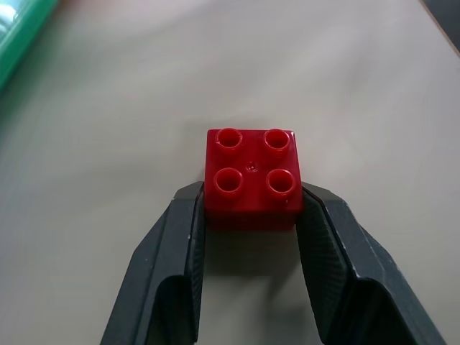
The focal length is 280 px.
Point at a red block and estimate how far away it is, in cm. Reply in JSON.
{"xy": [253, 187], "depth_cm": 8.4}
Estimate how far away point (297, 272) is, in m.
0.095
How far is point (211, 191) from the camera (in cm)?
8.3
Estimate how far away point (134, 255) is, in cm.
6.3
